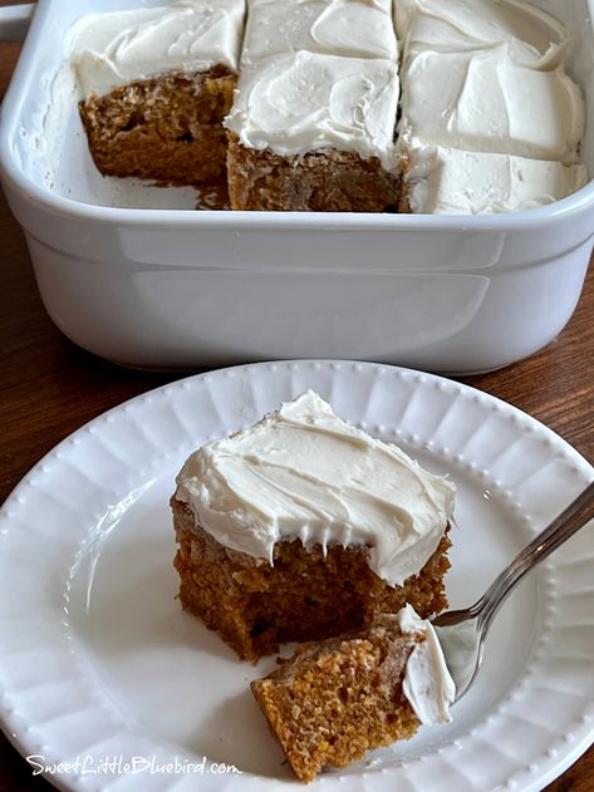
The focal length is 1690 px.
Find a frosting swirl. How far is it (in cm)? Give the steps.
Position in the image: (317, 491)
Edge pixels: (183, 466), (450, 516)
Span in pixels = √((450 − 183)² + (516 − 466)²) = 272 px
Actual span ≈ 8.0 cm
Distance = focal length × actual span ÷ span in pixels = 1690 × 8.0 ÷ 272 = 49.7 cm
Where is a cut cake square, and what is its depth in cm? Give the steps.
Position in the image: (307, 530)
Edge pixels: (178, 540), (447, 520)
Span in pixels = √((447 − 178)² + (540 − 520)²) = 270 px
Actual span ≈ 8.0 cm
Distance = focal length × actual span ÷ span in pixels = 1690 × 8.0 ÷ 270 = 50.1 cm
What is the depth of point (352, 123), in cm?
66.2
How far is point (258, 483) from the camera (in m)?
0.498
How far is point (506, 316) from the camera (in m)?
0.587
